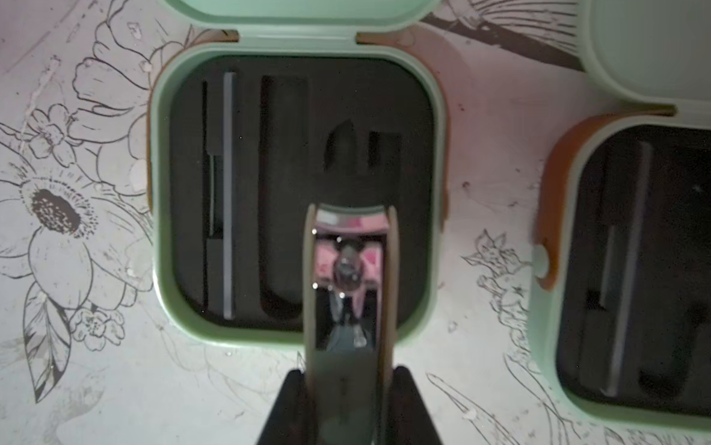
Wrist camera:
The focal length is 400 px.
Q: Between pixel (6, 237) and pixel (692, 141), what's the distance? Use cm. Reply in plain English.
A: I'd say 27.6 cm.
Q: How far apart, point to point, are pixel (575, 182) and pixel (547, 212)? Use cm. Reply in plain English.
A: Roughly 1.7 cm in a straight line.
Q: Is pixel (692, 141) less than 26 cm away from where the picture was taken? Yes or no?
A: yes
